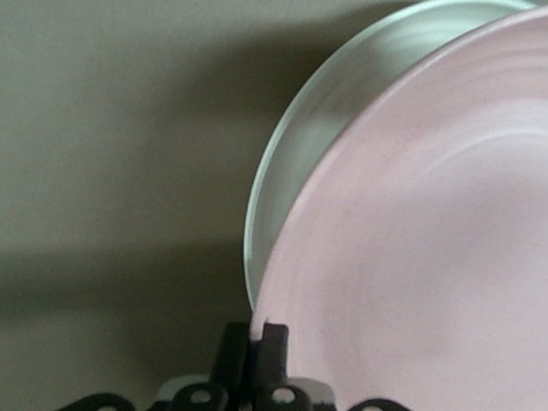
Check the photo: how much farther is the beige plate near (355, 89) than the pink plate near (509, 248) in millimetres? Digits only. 42
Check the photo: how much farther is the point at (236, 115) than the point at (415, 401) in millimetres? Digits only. 35
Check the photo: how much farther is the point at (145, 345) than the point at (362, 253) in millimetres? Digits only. 74
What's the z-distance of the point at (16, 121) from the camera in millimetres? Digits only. 196
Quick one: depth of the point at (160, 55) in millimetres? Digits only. 204
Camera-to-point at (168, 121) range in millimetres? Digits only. 212
